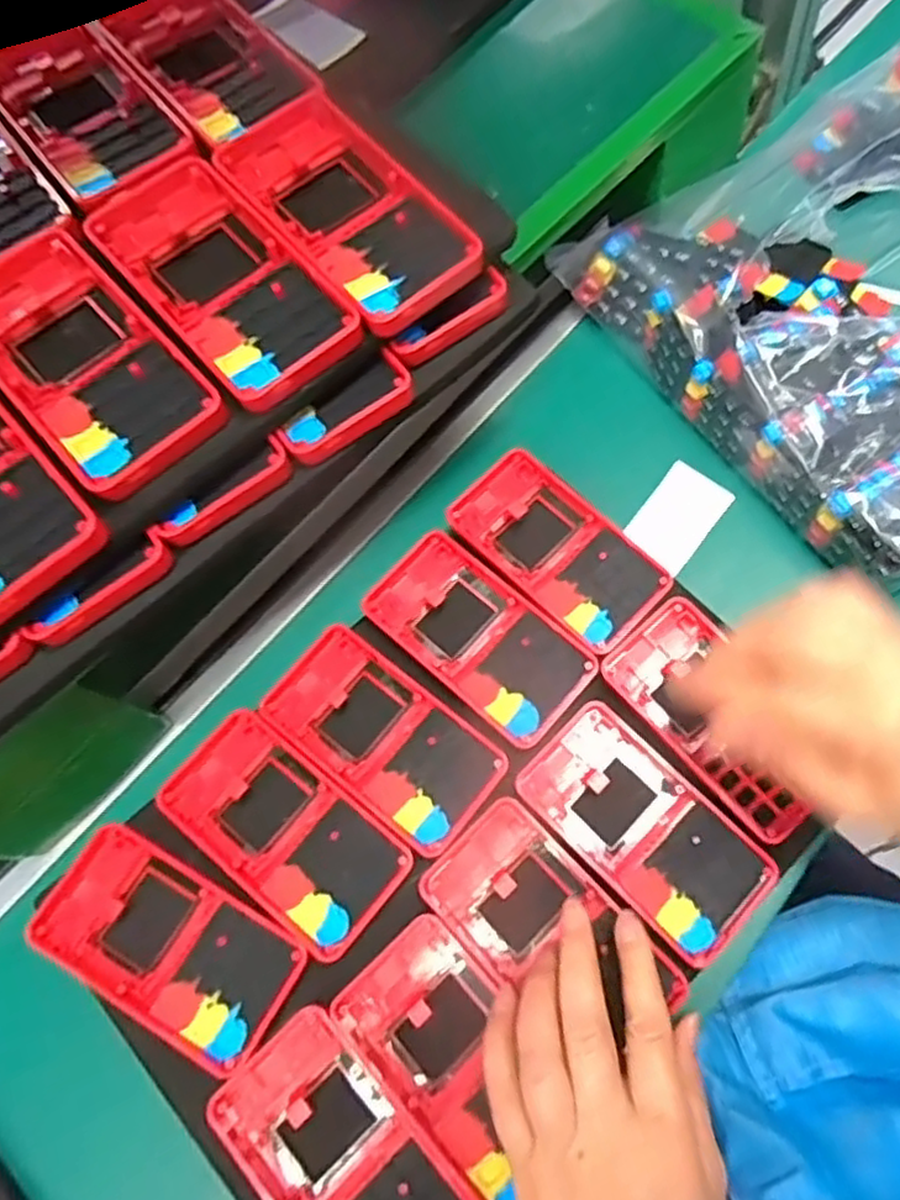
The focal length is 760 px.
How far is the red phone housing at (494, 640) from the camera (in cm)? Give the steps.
Opposite edges: (397, 563), (567, 710)
Actual size ≈ 11.9 cm
Size in pixels = √((567 − 397)² + (710 − 563)²) = 225 px
Depth = focal length × actual size / size in pixels = 760 × 11.9 / 225 = 40.2 cm
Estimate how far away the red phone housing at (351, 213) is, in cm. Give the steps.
Opposite edges: (268, 119), (442, 302)
Actual size ≈ 11.4 cm
Size in pixels = √((442 − 268)² + (302 − 119)²) = 253 px
Depth = focal length × actual size / size in pixels = 760 × 11.4 / 253 = 34.2 cm
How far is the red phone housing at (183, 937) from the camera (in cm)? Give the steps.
Opposite edges: (62, 877), (272, 1022)
Actual size ≈ 11.7 cm
Size in pixels = √((272 − 62)² + (1022 − 877)²) = 255 px
Depth = focal length × actual size / size in pixels = 760 × 11.7 / 255 = 34.9 cm
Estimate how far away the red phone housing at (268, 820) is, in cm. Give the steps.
Opposite edges: (197, 748), (376, 915)
Actual size ≈ 11.7 cm
Size in pixels = √((376 − 197)² + (915 − 748)²) = 245 px
Depth = focal length × actual size / size in pixels = 760 × 11.7 / 245 = 36.3 cm
